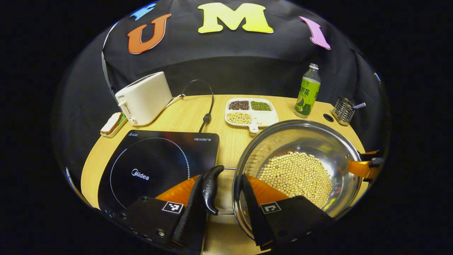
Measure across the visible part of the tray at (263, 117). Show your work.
Physical size ≈ 17.0 cm
Edges: (224, 114), (277, 116)
Size in the image = √((277 - 224)² + (116 - 114)²) = 53 px
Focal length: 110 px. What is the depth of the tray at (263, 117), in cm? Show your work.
Depth = focal length · physical size / size in the image = 110 · 17.0 / 53 = 35.3 cm
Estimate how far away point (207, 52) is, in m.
0.404
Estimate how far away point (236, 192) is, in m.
0.115
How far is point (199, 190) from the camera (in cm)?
10.9
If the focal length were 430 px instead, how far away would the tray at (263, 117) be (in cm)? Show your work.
Depth = focal length · physical size / size in the image = 430 · 17.0 / 53 = 137.9 cm
